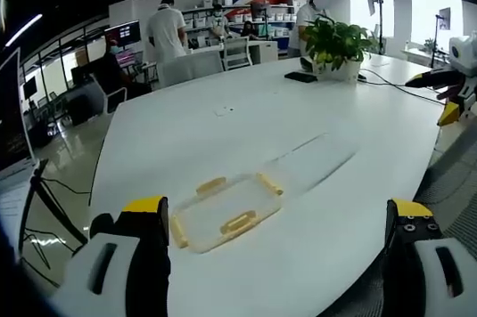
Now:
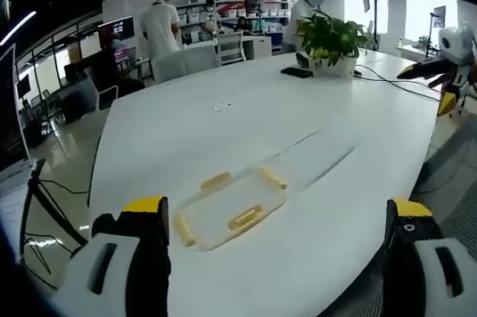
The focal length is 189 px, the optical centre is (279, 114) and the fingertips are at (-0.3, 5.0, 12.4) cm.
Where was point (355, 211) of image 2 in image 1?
[353, 218]
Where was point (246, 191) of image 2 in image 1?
[242, 195]
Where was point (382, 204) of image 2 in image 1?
[383, 205]
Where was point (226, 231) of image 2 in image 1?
[218, 235]
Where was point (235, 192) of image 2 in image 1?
[231, 197]
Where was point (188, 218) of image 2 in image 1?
[183, 221]
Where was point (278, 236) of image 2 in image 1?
[271, 241]
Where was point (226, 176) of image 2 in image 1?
[221, 181]
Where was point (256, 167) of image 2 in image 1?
[253, 173]
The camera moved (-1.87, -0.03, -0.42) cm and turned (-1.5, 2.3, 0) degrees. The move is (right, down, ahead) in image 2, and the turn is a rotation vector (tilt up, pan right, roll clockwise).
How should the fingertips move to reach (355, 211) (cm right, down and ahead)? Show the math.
Match in image 1: (353, 218)
Lens distortion: large, but it mostly cancels out here
Without the rotation = (353, 218) rotated by (1.5, -2.3, 0) degrees = (343, 210)
Disparity in x = 343 - 355 = -12 px
Pixels from centre = 343 - 279 = 64 px
Depth = (focal length * move right - pixels from centre * move ahead) / disparity = (189 * (-1.87) - 64 * (-0.42)) / (-12) = (-353.43 - (-26.88)) / (-12) = -326.55 / (-12) = 27.2 cm
Right of the camera ~ 12.9 cm
Down from the camera ~ 16.6 cm
Offset = (right, down, depth) - fingertips = (12.9, 16.6, 27.2) - (-0.3, 5.0, 12.4) = (13.2, 11.6, 14.8) cm
Between the fingers? no
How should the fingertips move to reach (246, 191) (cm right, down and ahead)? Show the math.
Match in image 1: (242, 195)
Lens distortion: too large to triangulate
Depth by eye ~ 32.0 cm
Right of the camera ~ -6.0 cm
Down from the camera ~ 14.0 cm
Offset = (right, down, depth) - fingertips = (-6.0, 14.0, 32.0) - (-0.3, 5.0, 12.4) = (-5.7, 9.0, 19.6) cm
Between the fingers? no
